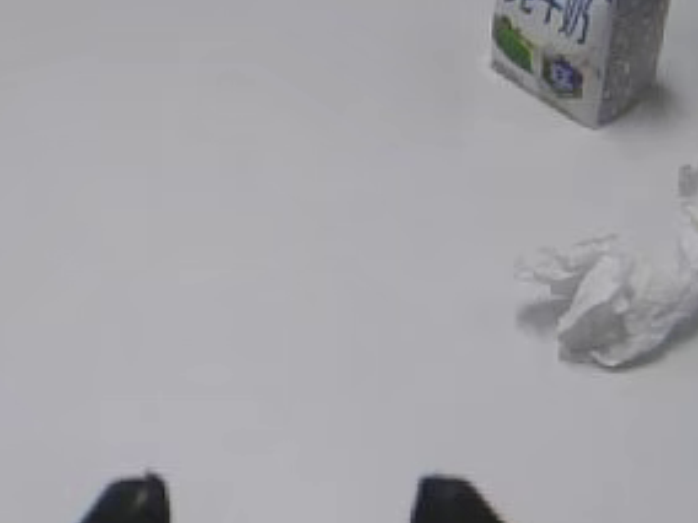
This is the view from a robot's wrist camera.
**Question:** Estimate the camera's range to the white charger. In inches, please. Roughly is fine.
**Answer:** not in frame

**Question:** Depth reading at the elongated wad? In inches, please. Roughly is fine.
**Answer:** 17 in

